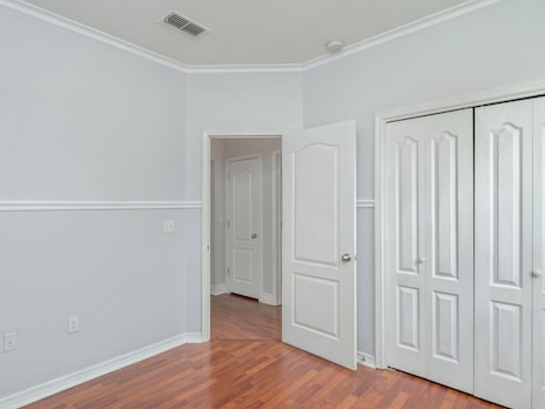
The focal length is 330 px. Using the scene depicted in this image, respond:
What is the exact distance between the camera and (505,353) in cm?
221

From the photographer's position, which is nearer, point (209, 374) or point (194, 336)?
point (209, 374)

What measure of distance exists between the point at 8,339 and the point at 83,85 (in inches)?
74.0

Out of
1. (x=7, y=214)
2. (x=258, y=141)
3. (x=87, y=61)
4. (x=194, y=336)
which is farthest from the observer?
(x=258, y=141)

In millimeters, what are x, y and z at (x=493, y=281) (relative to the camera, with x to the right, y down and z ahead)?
(1464, 517, 2277)

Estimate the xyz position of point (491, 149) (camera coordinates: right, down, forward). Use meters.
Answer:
(1.44, -0.36, 2.29)

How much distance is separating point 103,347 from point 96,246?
82 cm

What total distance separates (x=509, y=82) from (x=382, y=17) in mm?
959

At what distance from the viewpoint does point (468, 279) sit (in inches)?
93.3

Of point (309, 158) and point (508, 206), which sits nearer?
point (508, 206)

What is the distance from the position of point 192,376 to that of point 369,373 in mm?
1403

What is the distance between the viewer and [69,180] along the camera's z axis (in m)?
2.35

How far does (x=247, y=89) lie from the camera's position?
3212 millimetres

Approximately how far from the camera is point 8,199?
2.05 meters

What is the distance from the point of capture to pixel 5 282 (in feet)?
6.59

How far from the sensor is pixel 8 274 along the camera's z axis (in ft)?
6.65

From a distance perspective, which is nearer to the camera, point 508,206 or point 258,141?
point 508,206

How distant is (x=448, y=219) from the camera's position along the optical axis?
2456 mm

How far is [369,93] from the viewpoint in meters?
2.84

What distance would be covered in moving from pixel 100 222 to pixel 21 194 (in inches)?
22.2

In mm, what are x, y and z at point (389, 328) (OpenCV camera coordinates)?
(935, 1008, 2695)

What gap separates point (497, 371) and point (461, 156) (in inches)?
57.4

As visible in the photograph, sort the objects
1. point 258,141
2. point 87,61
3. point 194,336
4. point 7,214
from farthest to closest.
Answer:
point 258,141 → point 194,336 → point 87,61 → point 7,214
